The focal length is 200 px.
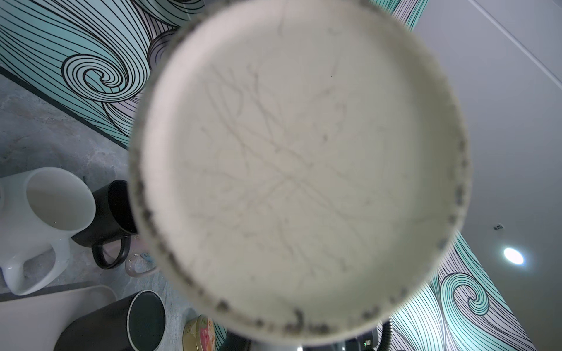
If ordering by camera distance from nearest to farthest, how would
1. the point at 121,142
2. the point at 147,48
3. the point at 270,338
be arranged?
1. the point at 270,338
2. the point at 147,48
3. the point at 121,142

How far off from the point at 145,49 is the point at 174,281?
49.7 centimetres

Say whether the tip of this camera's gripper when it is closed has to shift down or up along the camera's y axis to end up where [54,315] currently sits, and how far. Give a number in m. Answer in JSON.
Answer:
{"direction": "down", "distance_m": 0.115}

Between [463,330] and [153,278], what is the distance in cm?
96.6

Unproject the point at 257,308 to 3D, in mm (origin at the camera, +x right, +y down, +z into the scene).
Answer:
(-6, 38, 64)

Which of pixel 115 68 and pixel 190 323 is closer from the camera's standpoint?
pixel 115 68

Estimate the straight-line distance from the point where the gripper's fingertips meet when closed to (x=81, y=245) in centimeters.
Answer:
36.4

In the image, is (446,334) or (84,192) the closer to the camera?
(84,192)

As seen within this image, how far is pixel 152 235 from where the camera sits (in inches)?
2.74

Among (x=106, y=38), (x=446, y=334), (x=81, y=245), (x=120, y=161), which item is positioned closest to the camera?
(x=81, y=245)

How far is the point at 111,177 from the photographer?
0.456 meters

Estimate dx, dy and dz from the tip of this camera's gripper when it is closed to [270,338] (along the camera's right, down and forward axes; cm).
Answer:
(-0.1, -0.6, -3.4)

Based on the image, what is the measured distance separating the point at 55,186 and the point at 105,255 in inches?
4.77

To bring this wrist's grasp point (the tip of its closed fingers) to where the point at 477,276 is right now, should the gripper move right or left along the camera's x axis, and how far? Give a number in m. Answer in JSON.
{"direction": "right", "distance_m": 0.711}

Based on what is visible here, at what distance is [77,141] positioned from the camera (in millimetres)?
399

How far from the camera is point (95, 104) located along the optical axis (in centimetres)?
45.0

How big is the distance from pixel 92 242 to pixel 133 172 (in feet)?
1.104

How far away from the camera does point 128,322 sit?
0.252 m

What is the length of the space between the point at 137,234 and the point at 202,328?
0.328 m

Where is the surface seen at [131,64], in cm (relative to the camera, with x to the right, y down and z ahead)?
(-30.6, -23.0, 41.5)

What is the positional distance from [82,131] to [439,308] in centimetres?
112.7

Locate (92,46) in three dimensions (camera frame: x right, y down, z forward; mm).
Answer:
(-341, -234, 364)

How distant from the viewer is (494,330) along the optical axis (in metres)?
0.648

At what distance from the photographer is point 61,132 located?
0.372 meters

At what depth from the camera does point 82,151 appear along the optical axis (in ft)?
1.318

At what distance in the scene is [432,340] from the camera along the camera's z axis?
2.138ft

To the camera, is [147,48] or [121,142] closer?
[147,48]
